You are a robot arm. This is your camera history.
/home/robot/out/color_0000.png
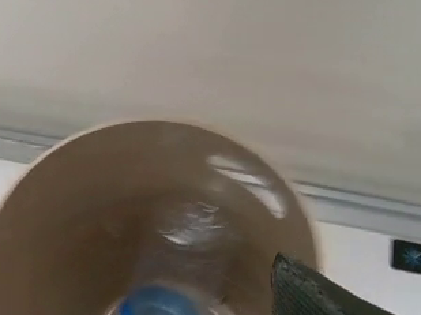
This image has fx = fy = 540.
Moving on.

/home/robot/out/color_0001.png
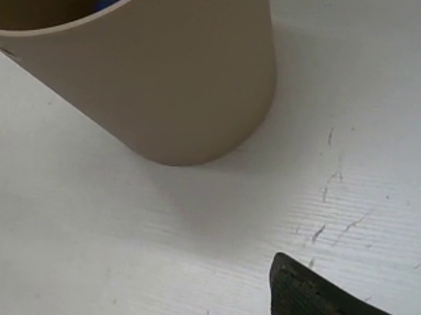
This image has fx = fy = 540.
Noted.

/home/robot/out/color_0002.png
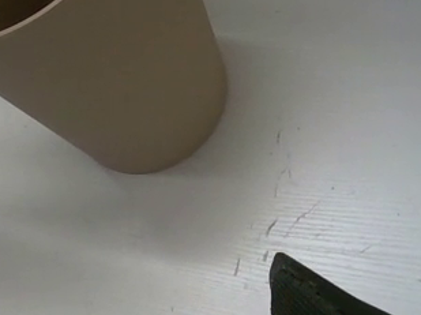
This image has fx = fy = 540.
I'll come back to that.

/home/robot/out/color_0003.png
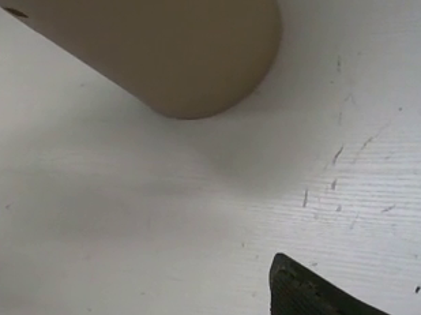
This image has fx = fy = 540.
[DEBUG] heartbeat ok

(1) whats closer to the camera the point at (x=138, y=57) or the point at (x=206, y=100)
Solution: The point at (x=138, y=57)
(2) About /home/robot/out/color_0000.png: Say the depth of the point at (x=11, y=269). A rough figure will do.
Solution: 312 millimeters
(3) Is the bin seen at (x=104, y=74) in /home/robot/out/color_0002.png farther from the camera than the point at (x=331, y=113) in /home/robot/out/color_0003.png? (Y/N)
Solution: N
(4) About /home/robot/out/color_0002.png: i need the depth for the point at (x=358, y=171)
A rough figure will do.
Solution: 453 millimeters
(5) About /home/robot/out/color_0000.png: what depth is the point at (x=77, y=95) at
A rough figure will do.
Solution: 563 millimeters
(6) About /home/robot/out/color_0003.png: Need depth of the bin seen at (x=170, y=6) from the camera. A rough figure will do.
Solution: 354 millimeters
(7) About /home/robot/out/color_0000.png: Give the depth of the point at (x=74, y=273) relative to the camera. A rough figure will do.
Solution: 400 millimeters
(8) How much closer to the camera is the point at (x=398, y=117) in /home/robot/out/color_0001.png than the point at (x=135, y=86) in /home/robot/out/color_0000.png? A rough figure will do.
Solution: 82 millimeters
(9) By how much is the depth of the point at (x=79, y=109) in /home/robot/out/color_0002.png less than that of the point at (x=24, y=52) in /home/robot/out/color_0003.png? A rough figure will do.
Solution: 284 millimeters
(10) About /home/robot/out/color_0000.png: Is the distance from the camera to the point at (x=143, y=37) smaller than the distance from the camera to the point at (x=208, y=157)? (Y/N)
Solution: N
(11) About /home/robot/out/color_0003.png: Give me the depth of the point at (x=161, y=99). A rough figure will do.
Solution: 475 millimeters
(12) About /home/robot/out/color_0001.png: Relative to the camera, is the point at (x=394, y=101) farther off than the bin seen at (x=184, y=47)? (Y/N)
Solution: Y
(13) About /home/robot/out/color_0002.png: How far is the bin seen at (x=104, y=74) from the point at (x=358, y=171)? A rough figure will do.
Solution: 229 millimeters
